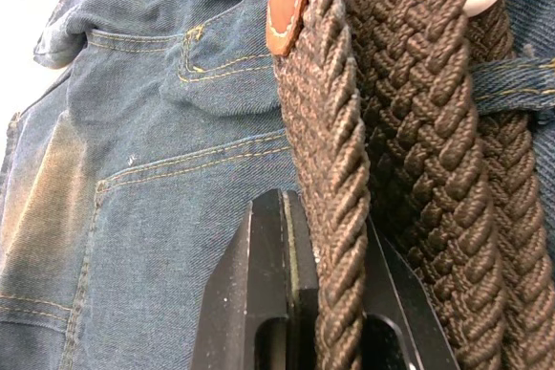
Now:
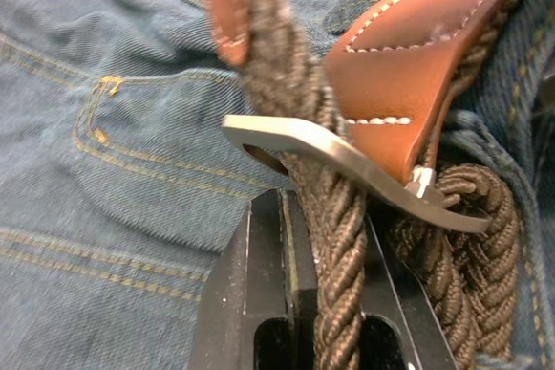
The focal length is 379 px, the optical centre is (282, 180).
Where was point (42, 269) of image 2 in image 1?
[194, 172]
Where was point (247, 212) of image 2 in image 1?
on the gripper
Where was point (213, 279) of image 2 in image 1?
on the gripper
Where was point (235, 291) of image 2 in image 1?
on the gripper
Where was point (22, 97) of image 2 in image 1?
[135, 73]
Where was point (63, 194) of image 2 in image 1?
[189, 120]
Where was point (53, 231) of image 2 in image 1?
[192, 148]
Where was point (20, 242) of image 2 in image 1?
[173, 163]
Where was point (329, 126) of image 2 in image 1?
moved
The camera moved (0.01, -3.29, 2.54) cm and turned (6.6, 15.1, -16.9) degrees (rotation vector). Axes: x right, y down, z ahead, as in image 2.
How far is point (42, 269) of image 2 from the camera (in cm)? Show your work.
Same point in image 1: (194, 172)
Lens distortion: small
With the camera's turn undone = (194, 172) rotated by (-6.6, -15.1, 16.9) degrees = (81, 173)
Parallax in y = 173 - 269 = -96 px
Pixels from centre = 173 - 180 = -7 px
Depth = (focal length * move down - pixels from centre * move ahead) / parallax = (379 * (-3.29) - (-7) * 2.54) / (-96) = (-1246.91 - (-17.78)) / (-96) = -1229.13 / (-96) = 12.8 cm
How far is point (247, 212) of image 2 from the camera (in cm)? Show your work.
Same point in image 1: it moves with the camera, so can't triangulate
Depth ~ 7.6 cm
